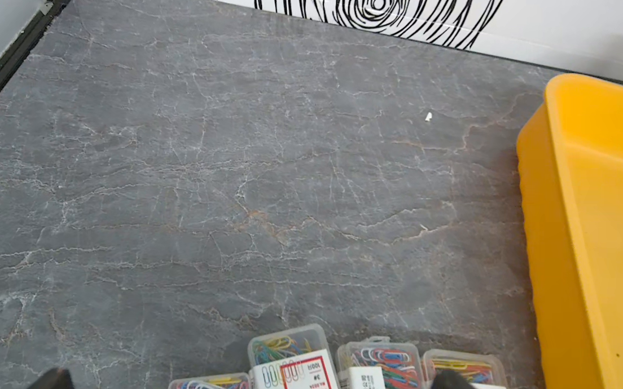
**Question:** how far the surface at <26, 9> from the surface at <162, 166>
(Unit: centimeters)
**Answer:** 32.6

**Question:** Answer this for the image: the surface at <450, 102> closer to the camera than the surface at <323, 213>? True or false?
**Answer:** False

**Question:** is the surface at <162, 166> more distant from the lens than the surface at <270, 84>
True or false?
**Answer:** False

